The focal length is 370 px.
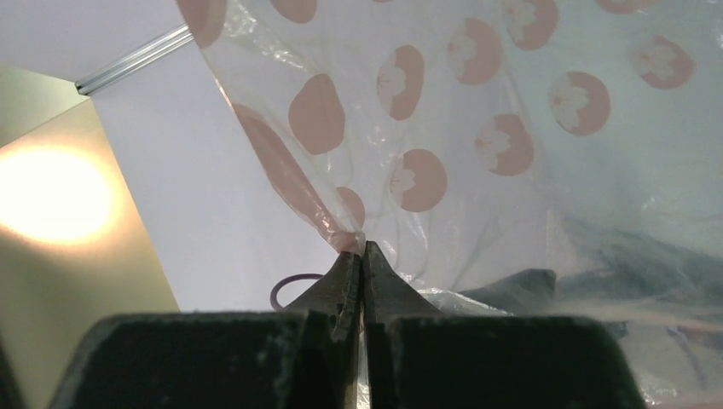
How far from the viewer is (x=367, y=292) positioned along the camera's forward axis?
91 mm

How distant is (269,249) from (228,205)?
0.396 feet

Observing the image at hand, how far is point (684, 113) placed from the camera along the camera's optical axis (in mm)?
279

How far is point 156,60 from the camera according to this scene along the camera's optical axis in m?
0.644

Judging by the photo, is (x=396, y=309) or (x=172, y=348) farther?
(x=396, y=309)

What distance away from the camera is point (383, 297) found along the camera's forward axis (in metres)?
0.087

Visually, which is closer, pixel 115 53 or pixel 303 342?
pixel 303 342

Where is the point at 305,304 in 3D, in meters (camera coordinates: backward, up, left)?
(-0.083, -0.022, 0.013)

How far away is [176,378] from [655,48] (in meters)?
0.372

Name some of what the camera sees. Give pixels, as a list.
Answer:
- bag (511,128)

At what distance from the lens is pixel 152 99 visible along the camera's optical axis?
67.1 centimetres

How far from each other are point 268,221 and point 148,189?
25.1cm

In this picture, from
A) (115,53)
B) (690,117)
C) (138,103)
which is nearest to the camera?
(690,117)

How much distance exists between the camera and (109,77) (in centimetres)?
65.2

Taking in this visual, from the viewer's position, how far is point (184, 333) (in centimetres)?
3.4

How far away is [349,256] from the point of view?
12.2 centimetres

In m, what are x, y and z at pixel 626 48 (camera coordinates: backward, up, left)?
(-0.286, 0.125, -0.207)

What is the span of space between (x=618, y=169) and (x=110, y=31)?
2.255 feet
